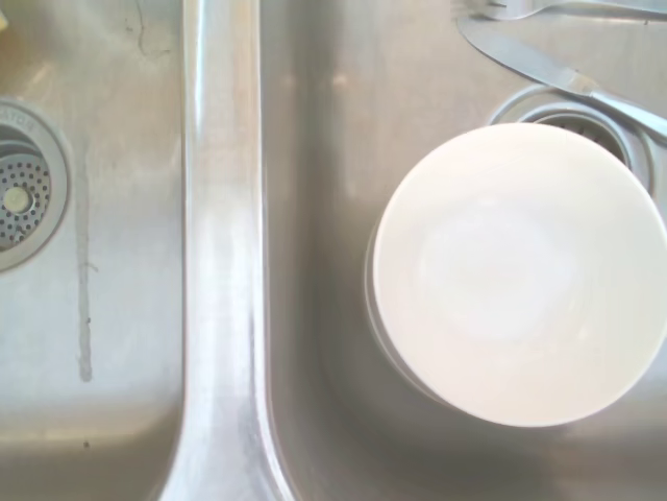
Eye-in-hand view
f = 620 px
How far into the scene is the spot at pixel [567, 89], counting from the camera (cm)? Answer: 42.4 cm
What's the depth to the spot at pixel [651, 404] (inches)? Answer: 16.2 in
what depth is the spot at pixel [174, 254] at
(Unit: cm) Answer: 41.6 cm
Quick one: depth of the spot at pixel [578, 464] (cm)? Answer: 39.9 cm
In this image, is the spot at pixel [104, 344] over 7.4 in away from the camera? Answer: yes
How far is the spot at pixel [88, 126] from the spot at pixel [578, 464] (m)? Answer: 0.387 m
